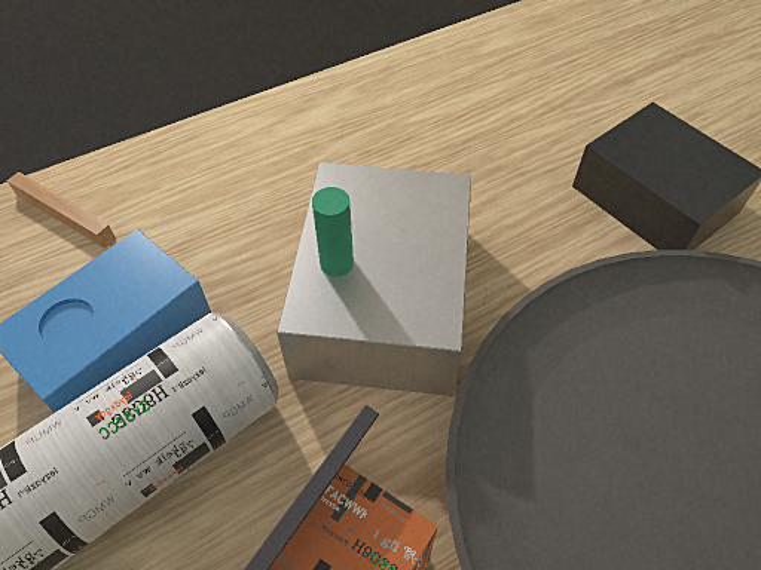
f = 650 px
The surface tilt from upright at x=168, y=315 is 1°.
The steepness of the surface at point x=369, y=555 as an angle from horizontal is 0°.
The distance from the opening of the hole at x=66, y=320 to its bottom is 0.3 cm.
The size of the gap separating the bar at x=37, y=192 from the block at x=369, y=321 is 12.0 cm.
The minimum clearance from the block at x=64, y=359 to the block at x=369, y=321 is 4.7 cm.
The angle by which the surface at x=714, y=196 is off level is 0°.
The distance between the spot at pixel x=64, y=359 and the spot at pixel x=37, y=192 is 14.2 cm.
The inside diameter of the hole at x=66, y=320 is 2.5 cm.
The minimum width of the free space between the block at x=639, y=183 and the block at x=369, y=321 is 7.9 cm.
